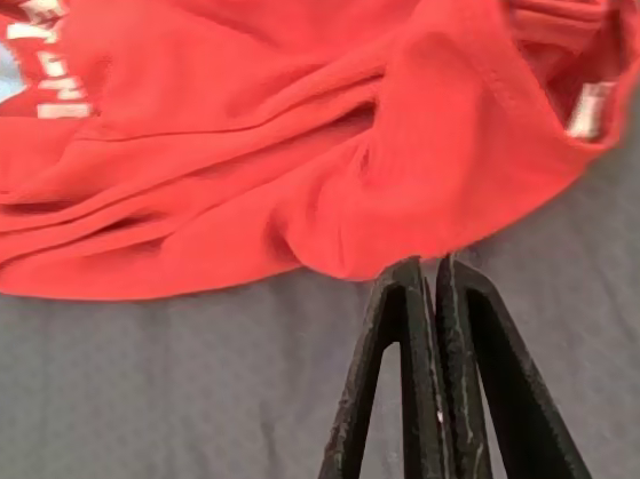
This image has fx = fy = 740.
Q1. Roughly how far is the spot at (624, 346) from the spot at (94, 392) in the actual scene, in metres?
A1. Just about 0.207 m.

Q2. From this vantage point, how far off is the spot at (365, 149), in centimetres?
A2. Maybe 23.6 cm.

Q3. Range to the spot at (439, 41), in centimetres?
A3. Looks like 21.1 cm.

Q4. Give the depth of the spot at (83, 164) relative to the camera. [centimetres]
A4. Roughly 28.5 cm from the viewpoint.

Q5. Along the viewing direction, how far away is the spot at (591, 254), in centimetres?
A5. It's roughly 24.2 cm from the lens.

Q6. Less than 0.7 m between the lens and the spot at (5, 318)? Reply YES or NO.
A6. YES.

